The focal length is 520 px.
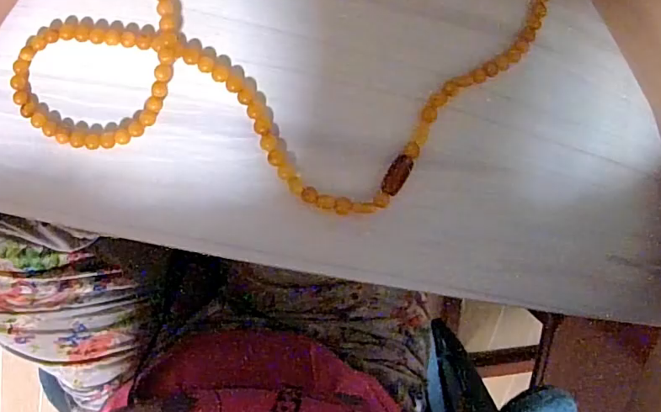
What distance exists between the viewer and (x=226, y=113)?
0.218 m

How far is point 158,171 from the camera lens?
221mm

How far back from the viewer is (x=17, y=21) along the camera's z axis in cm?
19.8

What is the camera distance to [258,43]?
218mm

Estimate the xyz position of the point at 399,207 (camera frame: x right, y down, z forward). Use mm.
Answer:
(32, 1, 237)

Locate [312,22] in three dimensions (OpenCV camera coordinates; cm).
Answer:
(-0.5, -8.0, 21.9)

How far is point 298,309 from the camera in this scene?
456mm

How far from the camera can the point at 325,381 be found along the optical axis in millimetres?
442

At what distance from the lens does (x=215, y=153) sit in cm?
22.2

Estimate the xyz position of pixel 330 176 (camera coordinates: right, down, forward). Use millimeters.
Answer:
(0, -13, 230)

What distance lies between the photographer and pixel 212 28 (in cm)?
21.4

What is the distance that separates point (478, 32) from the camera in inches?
9.00
